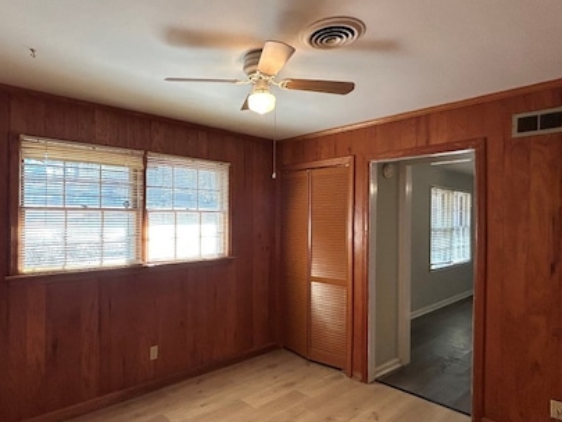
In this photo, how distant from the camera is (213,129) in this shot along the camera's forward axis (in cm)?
359

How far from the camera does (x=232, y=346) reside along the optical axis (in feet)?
12.2

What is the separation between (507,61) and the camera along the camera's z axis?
88.3 inches

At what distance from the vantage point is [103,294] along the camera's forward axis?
8.96ft

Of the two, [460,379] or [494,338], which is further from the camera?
[460,379]

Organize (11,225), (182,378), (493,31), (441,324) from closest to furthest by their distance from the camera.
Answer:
(493,31) < (11,225) < (182,378) < (441,324)

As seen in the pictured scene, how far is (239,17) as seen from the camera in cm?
162

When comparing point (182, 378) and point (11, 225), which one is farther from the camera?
point (182, 378)

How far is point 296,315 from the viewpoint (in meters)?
4.07

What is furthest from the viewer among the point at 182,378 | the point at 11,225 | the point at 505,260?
the point at 182,378

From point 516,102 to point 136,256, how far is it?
10.2 ft

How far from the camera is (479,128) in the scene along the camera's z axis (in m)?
2.88

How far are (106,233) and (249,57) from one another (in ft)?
5.95

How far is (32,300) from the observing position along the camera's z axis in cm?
237

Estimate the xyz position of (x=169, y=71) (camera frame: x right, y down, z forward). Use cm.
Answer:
(-71, -87, 218)

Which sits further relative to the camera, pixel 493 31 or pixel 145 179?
pixel 145 179

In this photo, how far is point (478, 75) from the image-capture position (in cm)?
243

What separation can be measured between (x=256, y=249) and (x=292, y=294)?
0.68m

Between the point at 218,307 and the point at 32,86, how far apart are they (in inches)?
98.7

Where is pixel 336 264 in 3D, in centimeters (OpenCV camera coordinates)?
(53, 55, 371)

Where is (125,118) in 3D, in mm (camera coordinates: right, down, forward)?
(-1344, -781, 2913)

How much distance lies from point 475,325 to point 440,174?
3872 millimetres

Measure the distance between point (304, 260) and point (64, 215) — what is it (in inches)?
95.9
